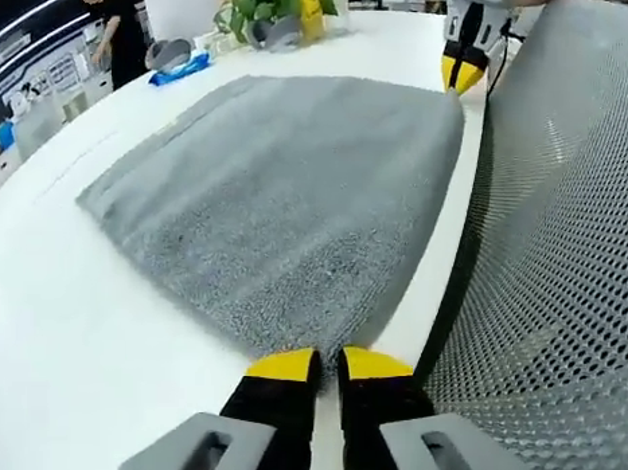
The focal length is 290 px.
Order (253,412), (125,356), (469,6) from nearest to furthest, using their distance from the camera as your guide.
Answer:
(253,412) → (125,356) → (469,6)

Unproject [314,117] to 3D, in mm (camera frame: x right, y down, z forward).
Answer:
(-1, -122, 278)

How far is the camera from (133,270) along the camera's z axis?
0.178 m

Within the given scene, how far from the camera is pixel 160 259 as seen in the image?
175 millimetres

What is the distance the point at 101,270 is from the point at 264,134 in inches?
7.77

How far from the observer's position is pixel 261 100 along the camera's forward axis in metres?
0.334

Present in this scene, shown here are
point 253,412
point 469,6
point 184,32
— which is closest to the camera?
point 253,412

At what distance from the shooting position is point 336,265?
151 mm

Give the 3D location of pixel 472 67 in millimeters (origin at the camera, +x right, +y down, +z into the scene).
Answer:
(175, -186, 240)

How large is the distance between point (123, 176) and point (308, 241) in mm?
250

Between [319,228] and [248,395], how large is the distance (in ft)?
0.371

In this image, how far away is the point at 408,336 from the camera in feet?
0.415

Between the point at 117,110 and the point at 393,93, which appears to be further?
the point at 117,110

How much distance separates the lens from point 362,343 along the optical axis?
124mm

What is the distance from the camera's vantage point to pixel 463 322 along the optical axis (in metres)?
0.127

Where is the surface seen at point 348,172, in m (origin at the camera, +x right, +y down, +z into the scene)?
(0.026, -0.047, 0.210)

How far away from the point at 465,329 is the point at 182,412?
0.149 meters

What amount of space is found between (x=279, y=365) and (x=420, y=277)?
0.092 meters

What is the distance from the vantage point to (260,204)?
0.197 meters

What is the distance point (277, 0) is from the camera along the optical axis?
1.790ft

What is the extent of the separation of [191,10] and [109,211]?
3.409m

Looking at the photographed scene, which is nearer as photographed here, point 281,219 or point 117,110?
point 281,219

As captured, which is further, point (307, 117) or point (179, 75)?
point (179, 75)
